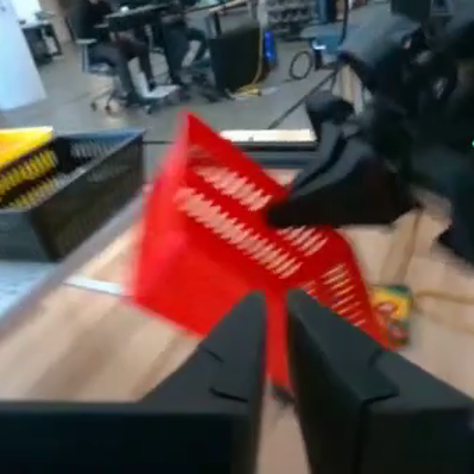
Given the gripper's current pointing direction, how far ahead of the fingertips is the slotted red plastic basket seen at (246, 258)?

0.170 metres.

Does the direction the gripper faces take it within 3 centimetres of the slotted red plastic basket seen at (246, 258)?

No.

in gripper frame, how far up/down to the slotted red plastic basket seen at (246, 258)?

0.062 metres down.

